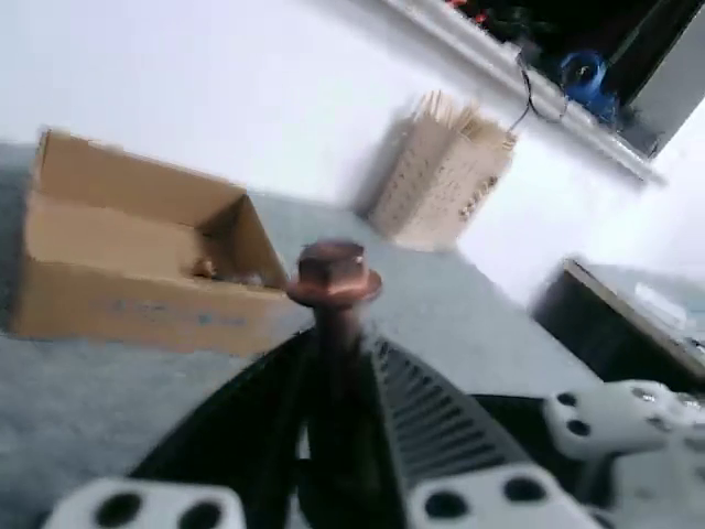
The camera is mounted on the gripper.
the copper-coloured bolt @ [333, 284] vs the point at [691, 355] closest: The copper-coloured bolt @ [333, 284]
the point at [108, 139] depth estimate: 44.2cm
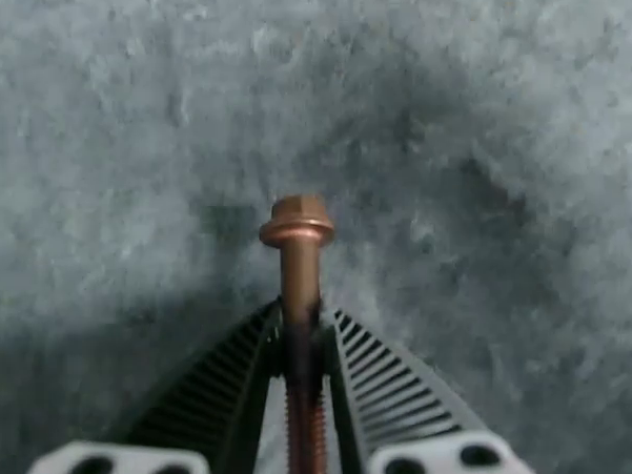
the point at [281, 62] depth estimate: 17.3cm
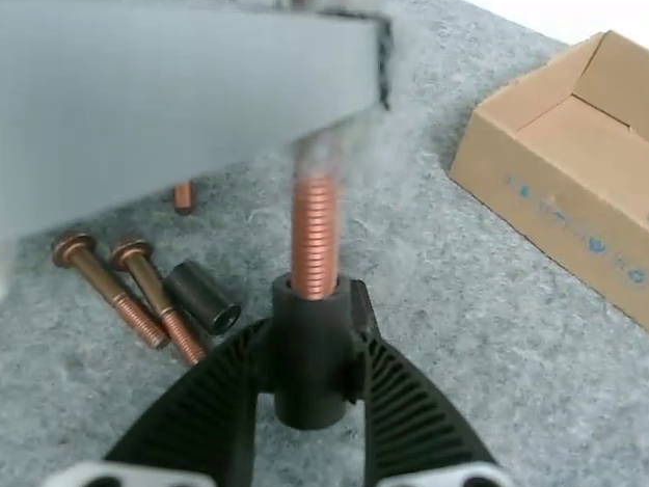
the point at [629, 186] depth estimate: 29.5cm
